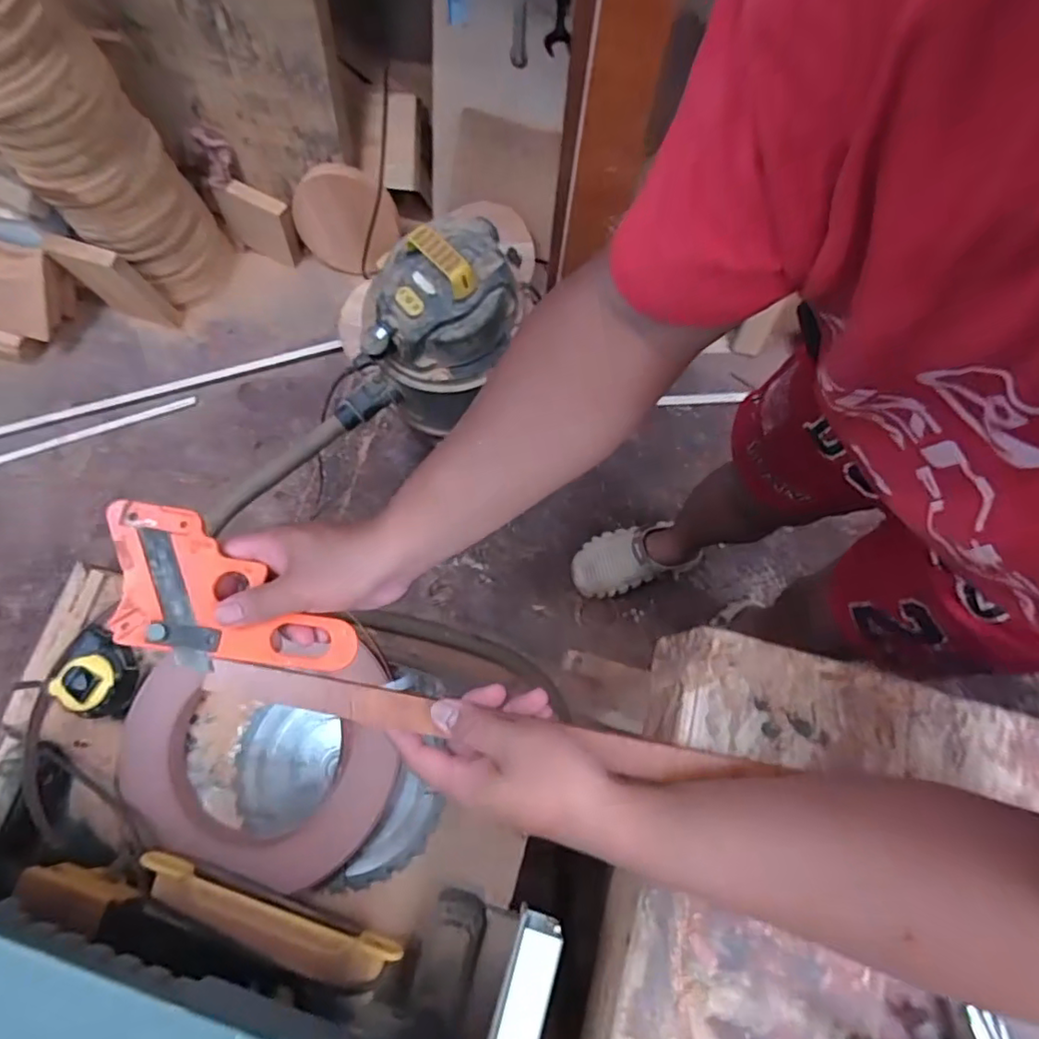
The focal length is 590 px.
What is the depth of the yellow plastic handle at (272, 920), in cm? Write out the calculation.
Opposite edges: (139, 862), (398, 961)
True size ≈ 26.5 cm
Size in pixels = sqrt((398 - 139)^2 + (961 - 862)^2) = 277 px
Depth = focal length * true size / size in pixels = 590 * 26.5 / 277 = 56.4 cm
